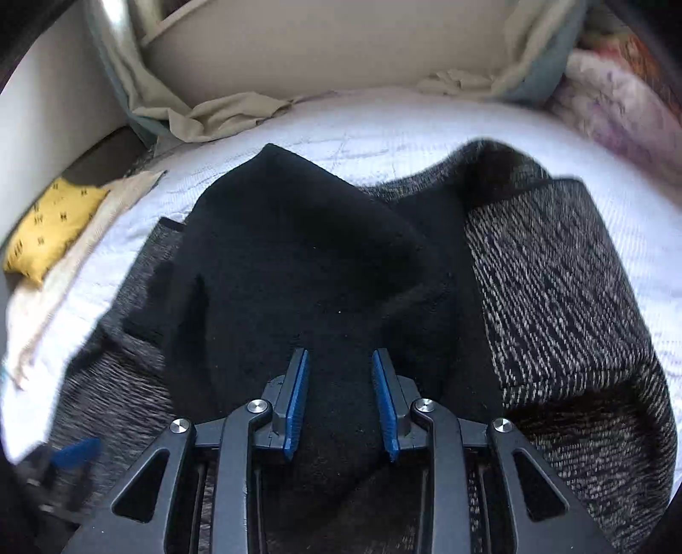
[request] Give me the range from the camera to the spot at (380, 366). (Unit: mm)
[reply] 97 millimetres
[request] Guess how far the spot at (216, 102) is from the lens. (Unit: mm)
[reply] 581 millimetres
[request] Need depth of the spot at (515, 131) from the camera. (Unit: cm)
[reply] 27.0 centimetres
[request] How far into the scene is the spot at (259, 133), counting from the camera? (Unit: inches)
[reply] 18.7 inches
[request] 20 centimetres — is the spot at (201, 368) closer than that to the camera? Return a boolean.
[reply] True
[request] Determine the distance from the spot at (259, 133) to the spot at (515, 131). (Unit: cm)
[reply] 49.0 centimetres
